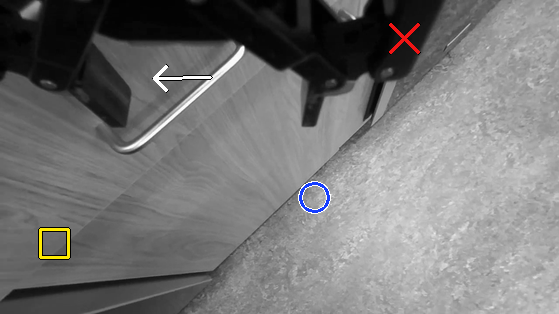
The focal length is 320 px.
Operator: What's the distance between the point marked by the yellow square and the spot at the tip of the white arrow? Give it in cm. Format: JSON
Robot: {"estimate_cm": 16}
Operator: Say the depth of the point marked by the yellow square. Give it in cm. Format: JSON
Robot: {"estimate_cm": 26}
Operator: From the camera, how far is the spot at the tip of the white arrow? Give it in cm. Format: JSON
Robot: {"estimate_cm": 21}
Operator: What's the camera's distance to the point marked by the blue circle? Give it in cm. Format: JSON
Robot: {"estimate_cm": 95}
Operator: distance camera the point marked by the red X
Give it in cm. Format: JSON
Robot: {"estimate_cm": 9}
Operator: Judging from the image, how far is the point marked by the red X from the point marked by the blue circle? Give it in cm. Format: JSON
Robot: {"estimate_cm": 87}
